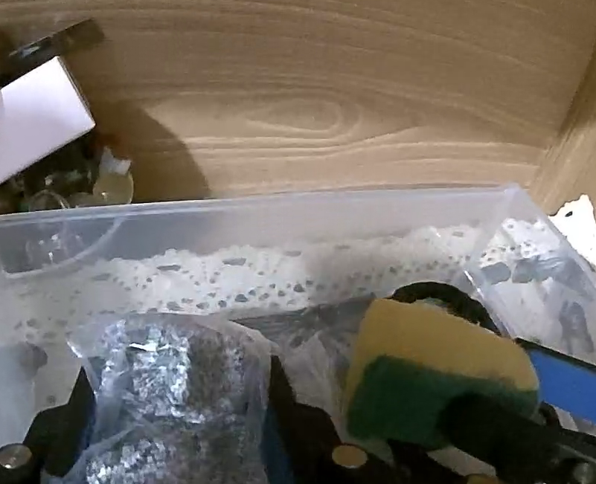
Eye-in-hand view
- Checking: how far is pixel (161, 299) from my camera right now?
[a] 35 cm [b] 20 cm [c] 6 cm [d] 11 cm
- b
- Checking: how far is pixel (47, 332) from my camera right now?
[a] 17 cm [b] 27 cm [c] 42 cm
- a
- Checking: how far is pixel (201, 454) from my camera right now?
[a] 5 cm [b] 8 cm
- b
- Checking: how far is pixel (30, 468) from my camera right now?
[a] 4 cm [b] 6 cm [c] 9 cm [d] 3 cm
- b
- Checking: how far is pixel (45, 467) from my camera right now?
[a] 31 cm [b] 14 cm [c] 7 cm [d] 3 cm
- c
- Checking: how far is pixel (566, 279) from my camera right now?
[a] 8 cm [b] 5 cm [c] 13 cm [d] 21 cm
- d
